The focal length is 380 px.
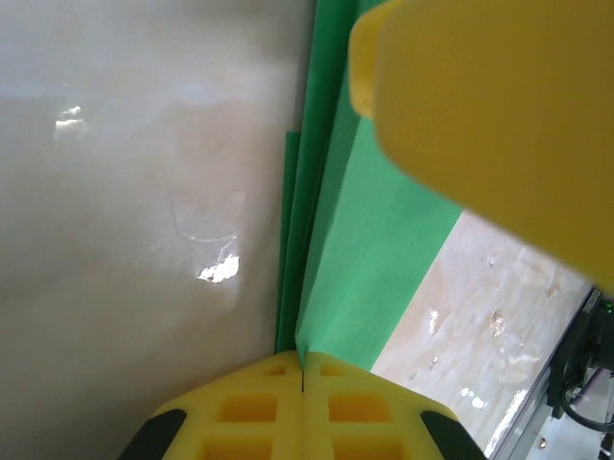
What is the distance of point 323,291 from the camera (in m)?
0.10

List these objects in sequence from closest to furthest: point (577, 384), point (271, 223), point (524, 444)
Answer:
point (271, 223), point (524, 444), point (577, 384)

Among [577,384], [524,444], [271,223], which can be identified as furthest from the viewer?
[577,384]

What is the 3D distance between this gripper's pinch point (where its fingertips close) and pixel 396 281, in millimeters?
44

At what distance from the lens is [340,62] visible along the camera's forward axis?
0.08m

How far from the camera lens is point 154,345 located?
69mm

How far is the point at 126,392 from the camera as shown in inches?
2.63

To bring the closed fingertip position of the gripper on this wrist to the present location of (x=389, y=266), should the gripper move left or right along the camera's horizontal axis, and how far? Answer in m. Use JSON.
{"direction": "right", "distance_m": 0.026}

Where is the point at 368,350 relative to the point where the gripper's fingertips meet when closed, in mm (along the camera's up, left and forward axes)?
(-2, -20, 24)

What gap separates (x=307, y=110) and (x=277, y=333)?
51mm

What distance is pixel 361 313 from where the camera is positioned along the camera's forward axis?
4.39 inches

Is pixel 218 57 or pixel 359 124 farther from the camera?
pixel 359 124

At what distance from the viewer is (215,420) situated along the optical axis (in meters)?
0.06

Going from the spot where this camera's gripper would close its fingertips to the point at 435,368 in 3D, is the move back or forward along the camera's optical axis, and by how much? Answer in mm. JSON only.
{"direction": "forward", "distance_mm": 60}

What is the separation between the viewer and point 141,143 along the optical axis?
0.06 meters

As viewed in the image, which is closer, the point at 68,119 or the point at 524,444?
the point at 68,119

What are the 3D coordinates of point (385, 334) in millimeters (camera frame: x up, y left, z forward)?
(-33, -27, 122)

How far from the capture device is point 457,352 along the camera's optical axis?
167mm

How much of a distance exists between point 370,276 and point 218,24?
75 mm

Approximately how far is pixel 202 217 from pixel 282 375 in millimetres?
37

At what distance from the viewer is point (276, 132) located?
0.08 meters

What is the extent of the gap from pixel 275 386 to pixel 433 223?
0.260 feet

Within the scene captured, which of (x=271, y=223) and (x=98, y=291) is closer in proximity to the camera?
(x=98, y=291)

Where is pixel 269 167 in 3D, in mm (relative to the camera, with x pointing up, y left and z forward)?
(14, 7, 79)

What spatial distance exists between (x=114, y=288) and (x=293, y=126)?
47mm

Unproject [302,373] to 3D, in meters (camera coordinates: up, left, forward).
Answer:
(-0.029, 0.000, 0.078)
